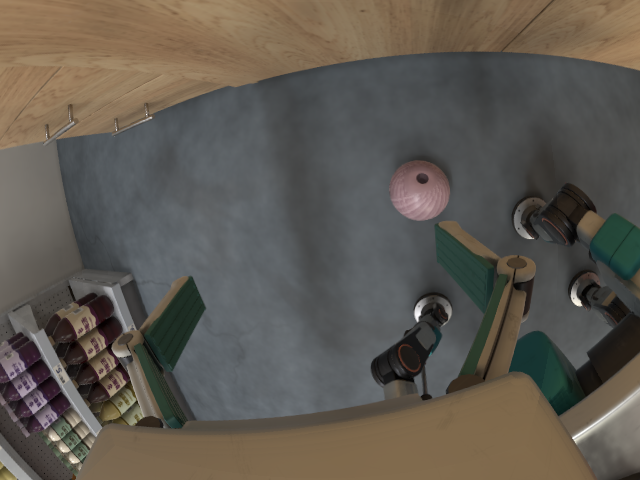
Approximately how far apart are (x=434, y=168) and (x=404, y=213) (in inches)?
4.14

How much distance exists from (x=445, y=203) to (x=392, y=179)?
0.114 meters

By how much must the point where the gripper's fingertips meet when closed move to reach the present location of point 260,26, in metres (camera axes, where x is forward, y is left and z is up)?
(0.128, 0.068, 0.275)

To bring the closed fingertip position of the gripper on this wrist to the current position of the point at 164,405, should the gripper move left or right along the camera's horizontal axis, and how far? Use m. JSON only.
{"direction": "left", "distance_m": 0.045}

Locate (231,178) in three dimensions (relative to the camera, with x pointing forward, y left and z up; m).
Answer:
(0.758, 0.231, 0.160)

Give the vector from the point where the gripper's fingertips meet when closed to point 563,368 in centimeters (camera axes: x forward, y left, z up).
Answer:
(1.5, -21.4, -9.4)

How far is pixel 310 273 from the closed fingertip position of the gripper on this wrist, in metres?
0.610

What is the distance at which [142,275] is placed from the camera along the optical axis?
1.005 m

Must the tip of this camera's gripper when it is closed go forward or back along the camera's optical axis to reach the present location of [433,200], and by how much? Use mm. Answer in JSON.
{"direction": "forward", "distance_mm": 356}

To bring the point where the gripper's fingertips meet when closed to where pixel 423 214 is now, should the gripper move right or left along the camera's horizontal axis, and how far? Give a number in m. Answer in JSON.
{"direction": "right", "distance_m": 0.198}

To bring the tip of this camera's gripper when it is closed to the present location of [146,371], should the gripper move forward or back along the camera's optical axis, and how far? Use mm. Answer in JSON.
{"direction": "back", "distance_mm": 78}

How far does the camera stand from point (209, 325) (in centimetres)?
96.7

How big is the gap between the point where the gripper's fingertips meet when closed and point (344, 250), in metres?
0.561

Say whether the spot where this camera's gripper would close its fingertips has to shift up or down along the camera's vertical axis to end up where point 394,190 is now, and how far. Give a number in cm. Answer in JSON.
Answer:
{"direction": "up", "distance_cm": 11.1}

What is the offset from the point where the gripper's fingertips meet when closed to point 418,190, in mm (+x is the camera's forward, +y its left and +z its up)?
(357, -183, 107)

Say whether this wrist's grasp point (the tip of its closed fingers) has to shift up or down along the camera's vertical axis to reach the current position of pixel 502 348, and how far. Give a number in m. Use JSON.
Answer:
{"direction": "down", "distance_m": 0.017}

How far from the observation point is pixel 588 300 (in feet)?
1.647

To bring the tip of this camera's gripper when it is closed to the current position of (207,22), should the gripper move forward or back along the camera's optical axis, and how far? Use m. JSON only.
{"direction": "forward", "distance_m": 0.086}

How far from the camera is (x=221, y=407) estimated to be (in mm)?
1138

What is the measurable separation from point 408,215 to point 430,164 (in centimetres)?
10.9
